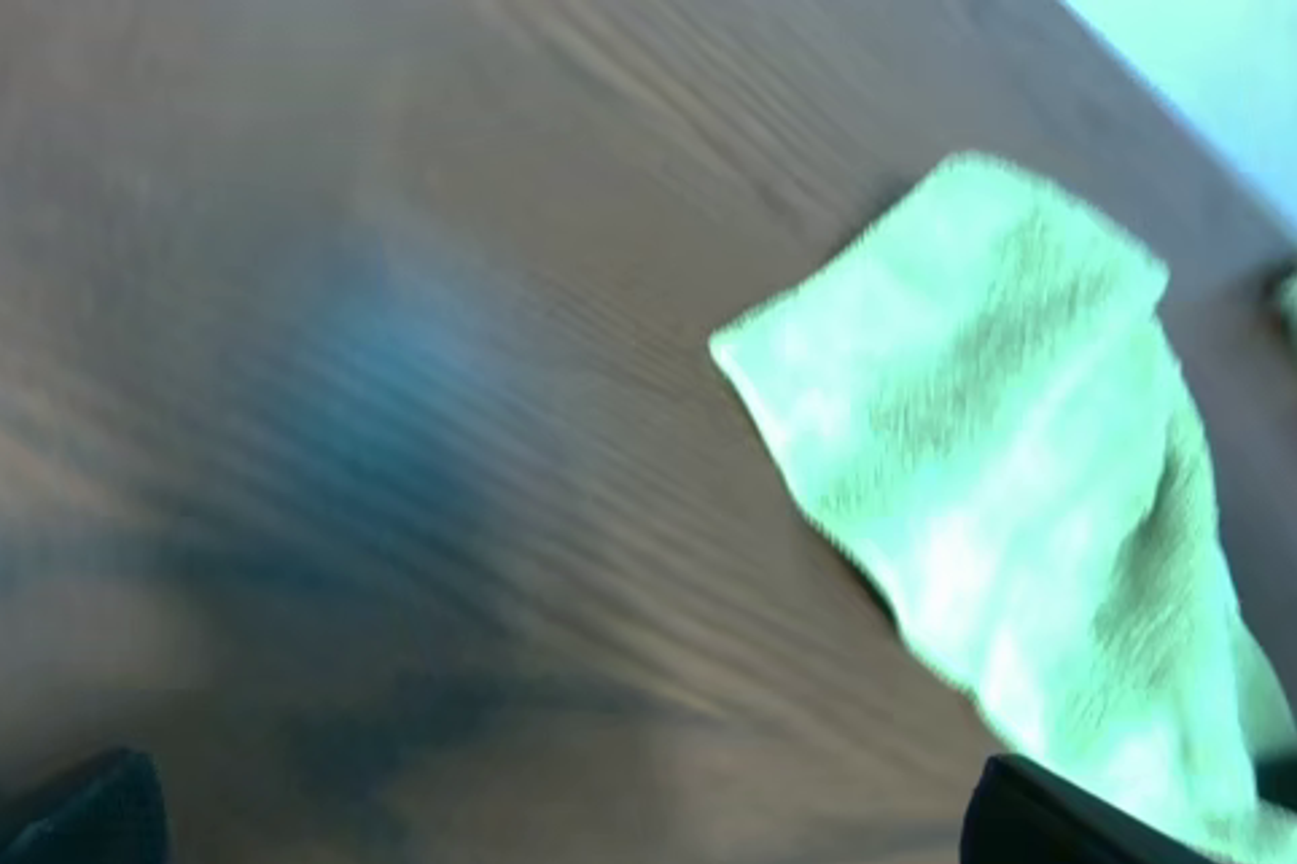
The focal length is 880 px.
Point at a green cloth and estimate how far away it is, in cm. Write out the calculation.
Location: (959, 378)
Edges: (866, 235), (1256, 753)
Apparent size = sqrt((1256 - 866)**2 + (753 - 235)**2) = 648 px
Physical size ~ 22.2 cm
Distance = focal length * physical size / apparent size = 880 * 22.2 / 648 = 30.1 cm
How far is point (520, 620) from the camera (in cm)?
19.8
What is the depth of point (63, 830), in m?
0.077
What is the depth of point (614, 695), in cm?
20.5
